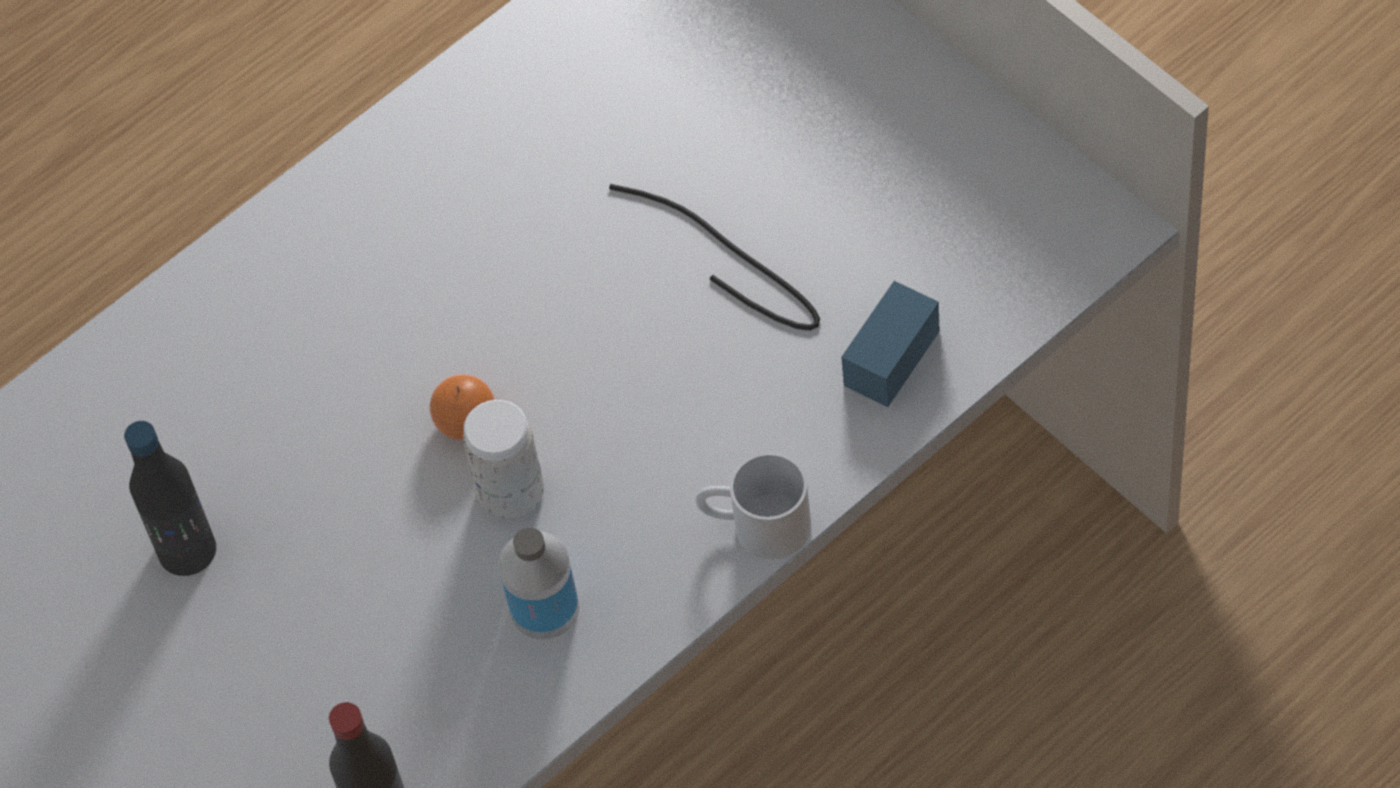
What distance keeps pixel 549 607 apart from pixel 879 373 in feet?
1.36

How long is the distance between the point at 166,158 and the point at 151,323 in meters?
0.93

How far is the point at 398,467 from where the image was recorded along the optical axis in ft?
12.16

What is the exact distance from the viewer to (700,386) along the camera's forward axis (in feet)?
12.23

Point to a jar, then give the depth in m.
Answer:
(503, 459), 3.564 m

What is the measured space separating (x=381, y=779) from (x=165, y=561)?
0.41m

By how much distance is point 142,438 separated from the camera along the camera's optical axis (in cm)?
347.5

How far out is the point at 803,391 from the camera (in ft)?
12.19

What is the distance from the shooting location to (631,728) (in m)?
4.24

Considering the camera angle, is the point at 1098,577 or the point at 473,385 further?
the point at 1098,577

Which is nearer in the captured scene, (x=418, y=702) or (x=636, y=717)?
(x=418, y=702)

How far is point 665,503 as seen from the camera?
3.66m

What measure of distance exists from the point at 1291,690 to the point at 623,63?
1.07 metres

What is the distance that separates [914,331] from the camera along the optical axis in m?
3.68

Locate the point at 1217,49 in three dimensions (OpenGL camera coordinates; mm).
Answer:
(663, 441, -4673)

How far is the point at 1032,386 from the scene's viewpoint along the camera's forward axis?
4351mm

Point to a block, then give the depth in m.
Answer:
[890, 343], 3.671 m

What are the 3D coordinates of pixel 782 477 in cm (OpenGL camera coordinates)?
(8.2, -8.3, -362.0)

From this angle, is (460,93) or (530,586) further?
(460,93)
